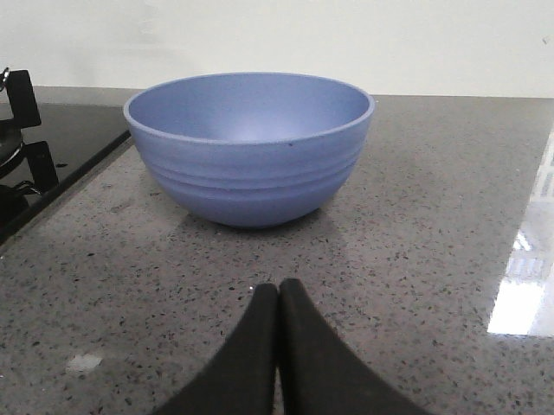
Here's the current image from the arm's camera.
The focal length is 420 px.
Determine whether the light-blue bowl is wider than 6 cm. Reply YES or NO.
YES
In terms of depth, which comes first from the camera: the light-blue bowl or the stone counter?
The light-blue bowl is closer.
